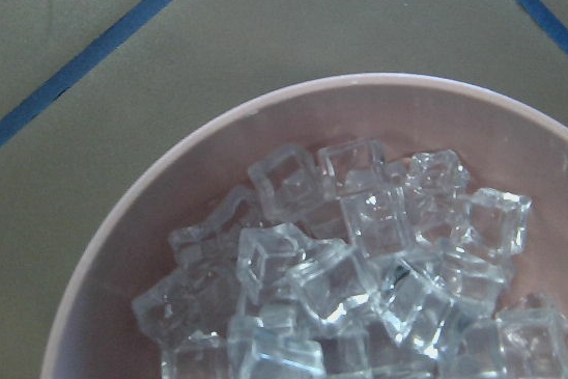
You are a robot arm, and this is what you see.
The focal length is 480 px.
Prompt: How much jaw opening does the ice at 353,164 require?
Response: 24 mm

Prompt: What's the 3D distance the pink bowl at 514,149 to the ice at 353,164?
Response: 57 mm

